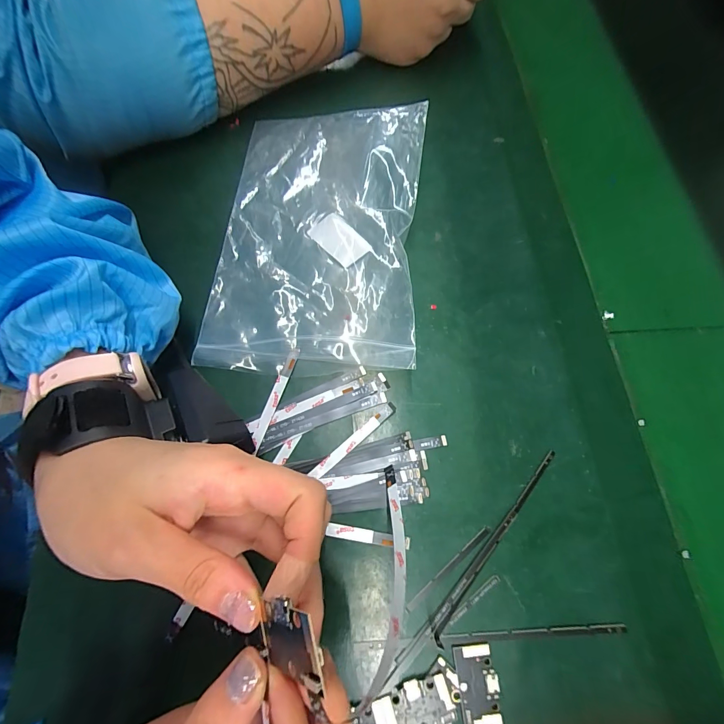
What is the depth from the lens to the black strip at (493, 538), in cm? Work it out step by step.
Opposite edges: (549, 451), (435, 640)
Real size across the line of sight ~ 13.5 cm
Size in the image = sqrt((549 - 435)**2 + (640 - 451)**2) = 221 px
Focal length ~ 350 px
Depth = focal length * real size / size in the image = 350 * 13.5 / 221 = 21.4 cm
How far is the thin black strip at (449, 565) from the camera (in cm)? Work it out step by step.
Opposite edges: (489, 529), (407, 610)
Real size across the line of sight ~ 7.0 cm
Size in the image = sqrt((489 - 407)**2 + (610 - 529)**2) = 115 px
Depth = focal length * real size / size in the image = 350 * 7.0 / 115 = 21.3 cm
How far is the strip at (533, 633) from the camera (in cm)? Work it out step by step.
Opposite edges: (440, 640), (626, 626)
Real size across the line of sight ~ 10.8 cm
Size in the image = sqrt((626 - 440)**2 + (640 - 626)**2) = 187 px
Depth = focal length * real size / size in the image = 350 * 10.8 / 187 = 20.2 cm
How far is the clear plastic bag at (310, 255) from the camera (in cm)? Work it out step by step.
Opposite edges: (310, 116), (310, 375)
Real size across the line of sight ~ 20.6 cm
Size in the image = 375 - 116 = 259 px
Depth = focal length * real size / size in the image = 350 * 20.6 / 259 = 27.8 cm
